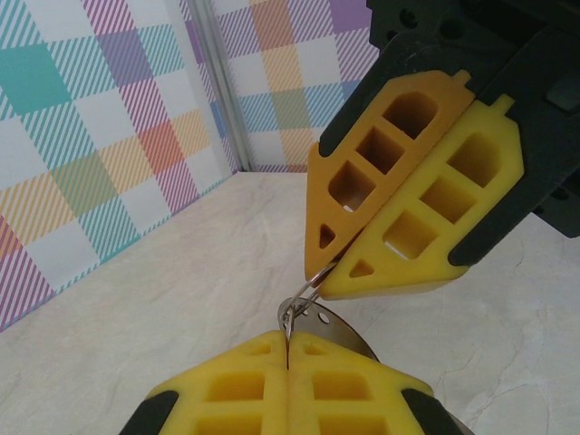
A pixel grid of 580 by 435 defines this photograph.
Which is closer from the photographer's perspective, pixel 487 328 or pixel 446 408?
pixel 446 408

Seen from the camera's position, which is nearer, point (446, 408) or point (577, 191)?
point (577, 191)

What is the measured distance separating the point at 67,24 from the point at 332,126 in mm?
668

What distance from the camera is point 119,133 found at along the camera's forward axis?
65.8 centimetres

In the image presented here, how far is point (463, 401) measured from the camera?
26.8 centimetres

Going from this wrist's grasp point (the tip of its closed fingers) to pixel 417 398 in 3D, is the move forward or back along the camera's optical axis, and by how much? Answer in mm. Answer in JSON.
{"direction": "back", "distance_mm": 32}

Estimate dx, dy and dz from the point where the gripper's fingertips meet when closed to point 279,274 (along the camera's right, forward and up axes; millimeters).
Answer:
(-8, 373, -37)

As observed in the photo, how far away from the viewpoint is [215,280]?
1.587ft

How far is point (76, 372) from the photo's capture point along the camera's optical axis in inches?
15.28

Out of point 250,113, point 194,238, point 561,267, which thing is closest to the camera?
point 561,267

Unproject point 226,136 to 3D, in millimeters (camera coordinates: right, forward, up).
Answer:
(-147, 891, 206)

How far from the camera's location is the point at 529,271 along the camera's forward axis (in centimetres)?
36.8

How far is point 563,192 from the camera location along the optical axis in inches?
4.52

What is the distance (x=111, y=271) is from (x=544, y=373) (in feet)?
1.866

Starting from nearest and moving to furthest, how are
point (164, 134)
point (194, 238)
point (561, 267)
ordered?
point (561, 267) < point (194, 238) < point (164, 134)

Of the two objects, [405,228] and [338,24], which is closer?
[405,228]

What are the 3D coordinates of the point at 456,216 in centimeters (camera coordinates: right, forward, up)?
(4.3, 9.0, 0.1)

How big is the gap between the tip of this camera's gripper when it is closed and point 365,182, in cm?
5.0

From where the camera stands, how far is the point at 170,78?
74.6 centimetres

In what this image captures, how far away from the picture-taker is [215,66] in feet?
2.681

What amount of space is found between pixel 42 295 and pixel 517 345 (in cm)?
64.3

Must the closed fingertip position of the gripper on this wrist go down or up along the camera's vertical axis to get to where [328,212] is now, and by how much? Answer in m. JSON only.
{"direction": "up", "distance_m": 0.037}

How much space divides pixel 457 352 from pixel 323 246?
0.270 meters

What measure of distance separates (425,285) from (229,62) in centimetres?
84.3

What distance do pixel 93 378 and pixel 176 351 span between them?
3.55 inches

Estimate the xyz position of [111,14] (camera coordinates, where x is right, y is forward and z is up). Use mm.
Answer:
(-310, 632, 367)

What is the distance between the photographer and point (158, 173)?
0.732m
